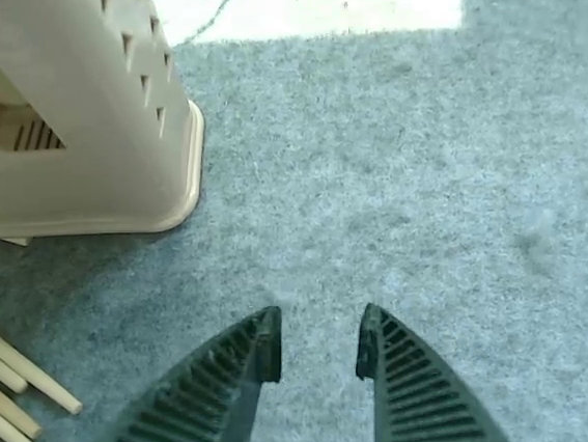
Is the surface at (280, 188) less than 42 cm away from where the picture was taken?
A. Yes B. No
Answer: A
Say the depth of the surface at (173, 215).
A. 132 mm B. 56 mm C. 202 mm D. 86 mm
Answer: C
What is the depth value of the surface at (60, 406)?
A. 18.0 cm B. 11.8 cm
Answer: A
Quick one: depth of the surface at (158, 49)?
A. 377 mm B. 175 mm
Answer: B
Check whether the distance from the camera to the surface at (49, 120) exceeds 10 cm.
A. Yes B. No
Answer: A
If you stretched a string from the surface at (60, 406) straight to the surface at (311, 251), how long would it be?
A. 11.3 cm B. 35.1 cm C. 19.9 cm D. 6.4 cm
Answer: A
